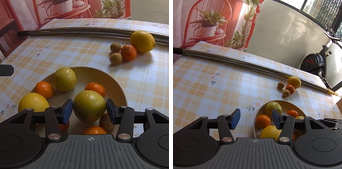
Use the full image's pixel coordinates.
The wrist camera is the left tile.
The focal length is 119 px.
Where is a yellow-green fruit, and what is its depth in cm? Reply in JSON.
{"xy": [89, 106], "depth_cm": 12.7}
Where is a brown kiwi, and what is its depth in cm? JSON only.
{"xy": [106, 122], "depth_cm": 15.8}
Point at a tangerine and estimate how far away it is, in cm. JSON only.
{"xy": [128, 52], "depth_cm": 25.1}
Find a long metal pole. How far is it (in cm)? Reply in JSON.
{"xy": [95, 30], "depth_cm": 36.5}
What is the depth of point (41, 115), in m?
0.084
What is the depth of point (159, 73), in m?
0.226
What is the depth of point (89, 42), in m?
0.359
